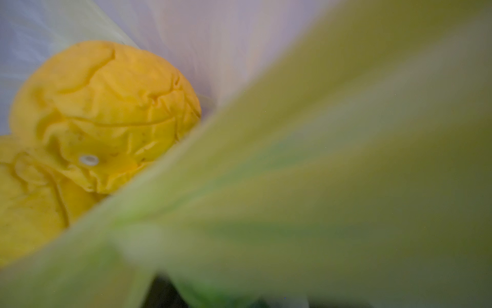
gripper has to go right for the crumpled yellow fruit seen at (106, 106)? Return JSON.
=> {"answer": false}
